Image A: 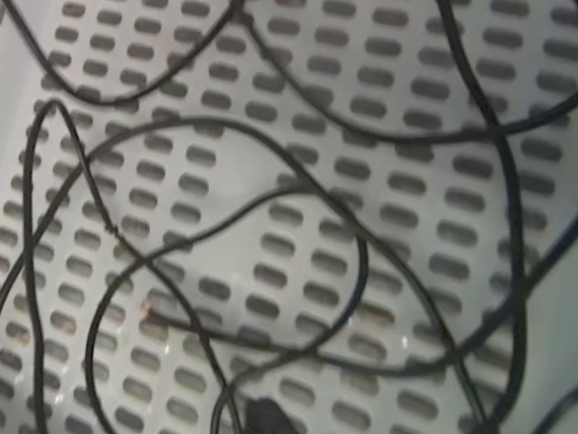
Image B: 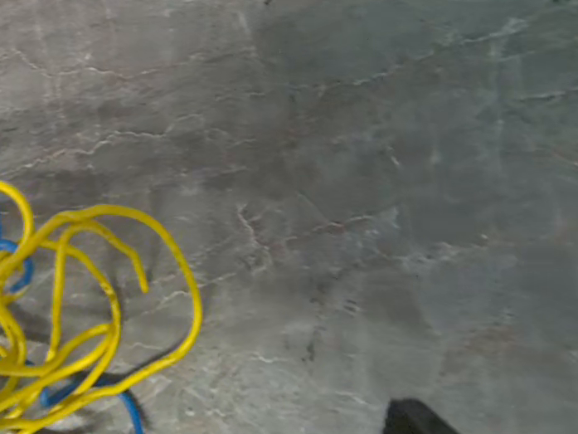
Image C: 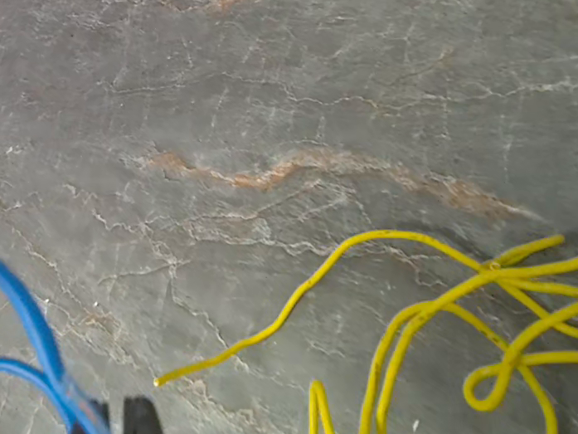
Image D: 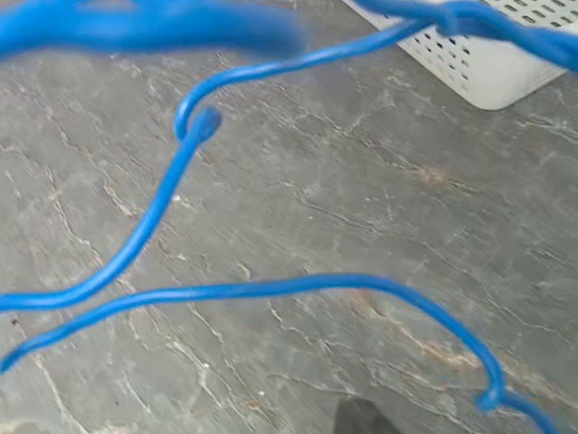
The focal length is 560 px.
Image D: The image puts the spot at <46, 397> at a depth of 339mm.
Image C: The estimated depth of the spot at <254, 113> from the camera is 292mm.
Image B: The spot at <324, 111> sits 203mm from the camera.
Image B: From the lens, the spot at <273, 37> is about 203mm away.
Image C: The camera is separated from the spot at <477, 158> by 253mm.
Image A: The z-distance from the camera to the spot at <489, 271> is 190mm.
